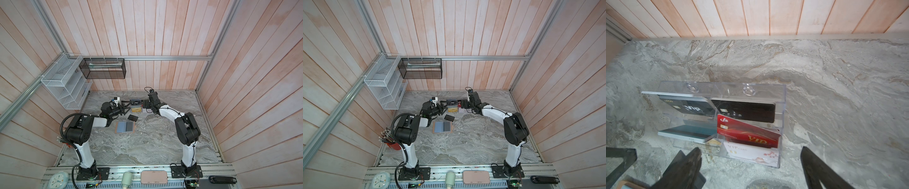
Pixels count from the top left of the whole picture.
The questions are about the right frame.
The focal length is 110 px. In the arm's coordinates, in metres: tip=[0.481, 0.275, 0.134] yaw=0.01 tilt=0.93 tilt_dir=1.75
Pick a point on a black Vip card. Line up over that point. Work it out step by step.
Black Vip card: pixel (692, 108)
Going straight down, the gripper lands at: (759, 151)
Gap right in the image ≈ -0.103 m
Gap up in the image ≈ 0.059 m
Image right, in the arm's axes = (cos(yaw), sin(yaw)) = (cos(0.01), sin(0.01)) = (1.000, 0.010)
Image up, in the arm's axes = (-sin(yaw), cos(yaw)) = (-0.010, 1.000)
Move = gap right × image right + gap up × image up = -0.103 × (1.000, 0.010) + 0.059 × (-0.010, 1.000) = (-0.104, 0.058) m
New position = tip + move = (0.481, 0.275) + (-0.104, 0.058) = (0.377, 0.333) m
Length of the move = √((-0.104)² + 0.058²) = 0.119 m
Lined up already (within 0.02 m)? 0.119 ≥ 0.02, so no
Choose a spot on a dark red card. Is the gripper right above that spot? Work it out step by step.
Dark red card: pixel (747, 132)
Going straight down, the gripper lands at: (759, 151)
Gap right in the image ≈ -0.014 m
Gap up in the image ≈ 0.022 m
Image right, in the arm's axes = (cos(yaw), sin(yaw)) = (cos(0.01), sin(0.01)) = (1.000, 0.010)
Image up, in the arm's axes = (-sin(yaw), cos(yaw)) = (-0.010, 1.000)
Move = gap right × image right + gap up × image up = -0.014 × (1.000, 0.010) + 0.022 × (-0.010, 1.000) = (-0.014, 0.022) m
New position = tip + move = (0.481, 0.275) + (-0.014, 0.022) = (0.467, 0.297) m
Length of the move = √((-0.014)² + 0.022²) = 0.026 m
Lined up (within 0.02 m)? 0.026 ≥ 0.02, so no
